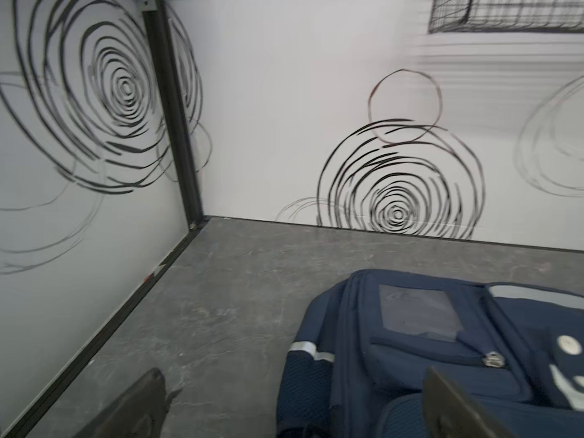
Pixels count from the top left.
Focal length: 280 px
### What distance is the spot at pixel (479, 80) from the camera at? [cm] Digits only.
44.9

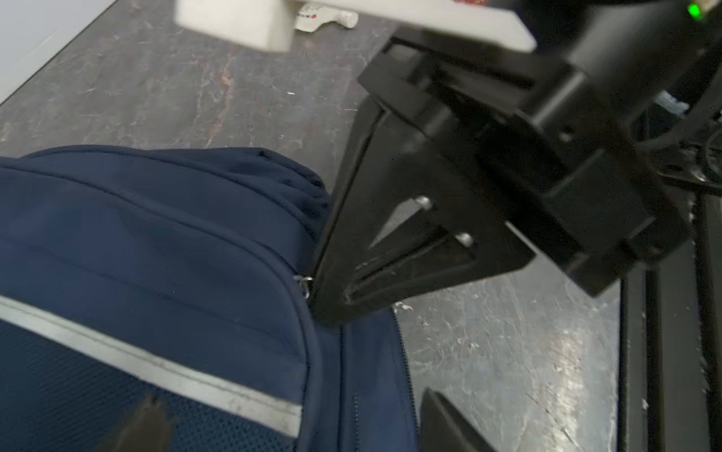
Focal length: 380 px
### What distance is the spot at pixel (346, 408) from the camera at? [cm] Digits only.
16.7

